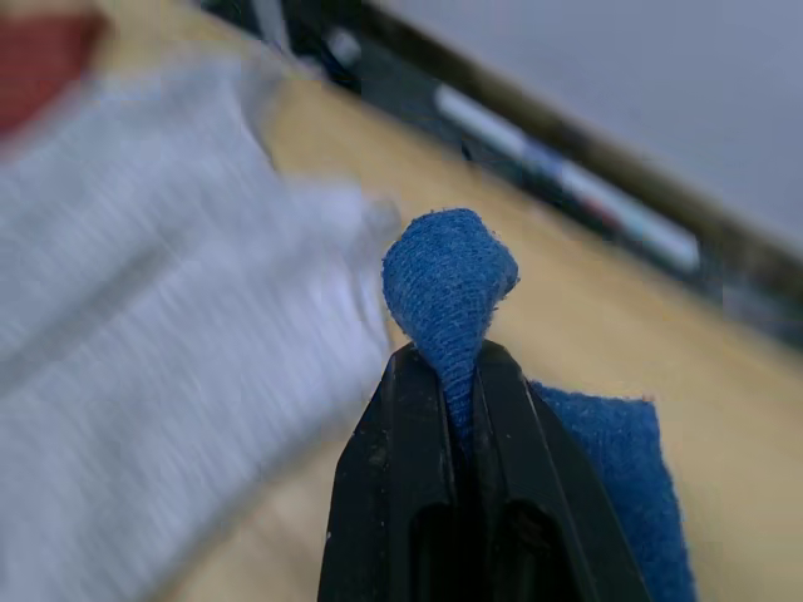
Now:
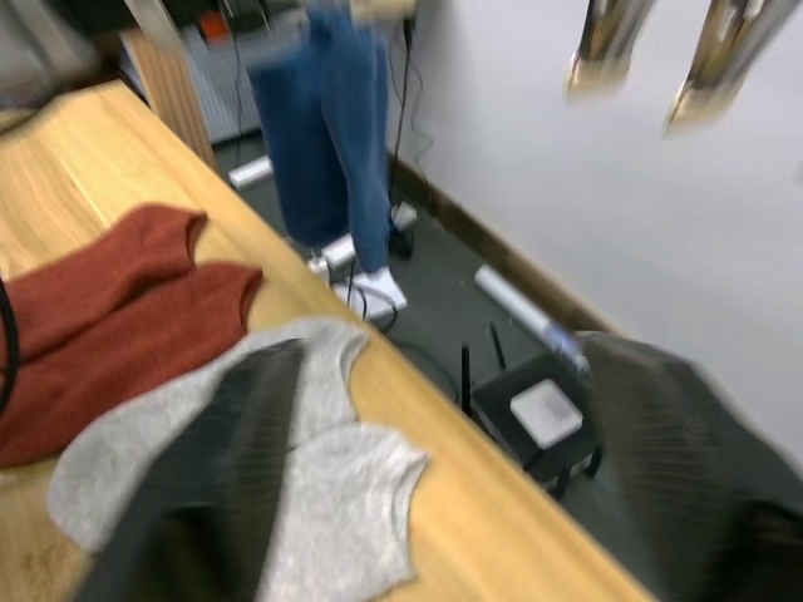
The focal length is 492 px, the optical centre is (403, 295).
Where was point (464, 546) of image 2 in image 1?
hidden
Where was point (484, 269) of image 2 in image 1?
[444, 90]
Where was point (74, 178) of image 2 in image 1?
out of view
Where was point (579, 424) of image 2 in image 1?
hidden
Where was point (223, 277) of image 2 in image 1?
[45, 24]
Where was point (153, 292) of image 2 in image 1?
out of view
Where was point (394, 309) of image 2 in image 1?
hidden
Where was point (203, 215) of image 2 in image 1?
out of view
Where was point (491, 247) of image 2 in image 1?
[448, 64]
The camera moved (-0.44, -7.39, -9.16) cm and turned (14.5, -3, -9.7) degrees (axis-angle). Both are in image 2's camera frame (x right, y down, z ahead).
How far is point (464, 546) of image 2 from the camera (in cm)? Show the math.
Same point in image 1: hidden, so can't triangulate
Estimated depth ~ 24.5 cm
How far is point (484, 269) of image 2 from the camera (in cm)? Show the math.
Same point in image 1: (444, 90)
Lens distortion: small
Corrected for the turn = (444, 90) rotated by (-14.5, 3, 9.7) degrees = (488, 234)
Shift in y = 234 - 269 = -35 px
Pixels from centre = 234 - 295 = -61 px
Depth = (focal length * move down - pixels from centre * move ahead) / shift = (492 * (-7.39) - (-61) * (-9.16)) / (-35) = (-3635.88 - 558.76) / (-35) = -4194.64 / (-35) = 119.8 cm
